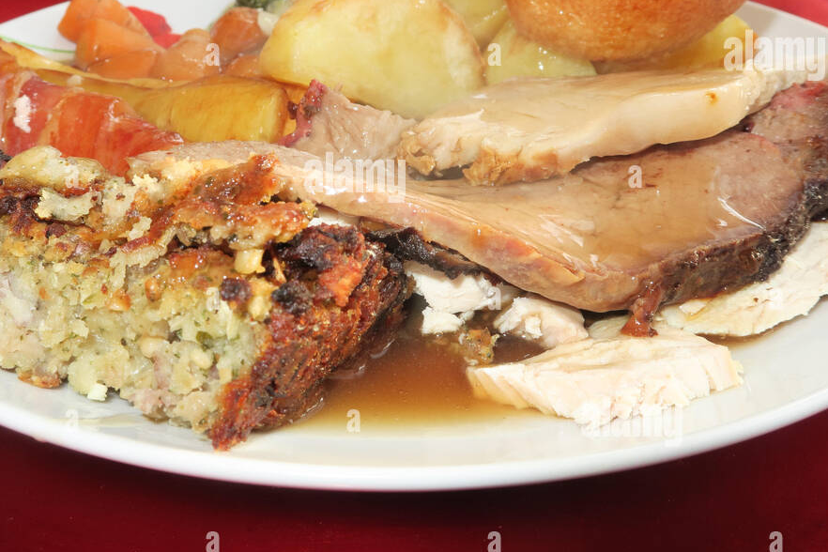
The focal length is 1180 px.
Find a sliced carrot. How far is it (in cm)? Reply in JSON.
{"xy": [97, 8], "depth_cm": 40.2}
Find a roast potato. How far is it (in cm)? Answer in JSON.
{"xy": [377, 45], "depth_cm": 34.0}
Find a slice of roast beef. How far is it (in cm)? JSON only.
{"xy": [619, 208], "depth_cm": 29.4}
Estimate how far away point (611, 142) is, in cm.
30.0
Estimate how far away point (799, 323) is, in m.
0.272
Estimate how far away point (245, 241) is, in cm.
24.8
